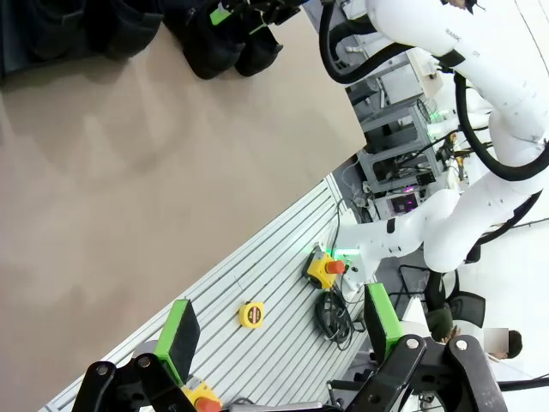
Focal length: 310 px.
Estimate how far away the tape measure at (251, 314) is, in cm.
70.3
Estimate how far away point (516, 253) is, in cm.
293.3
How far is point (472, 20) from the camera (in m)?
0.274
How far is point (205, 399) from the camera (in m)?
0.490
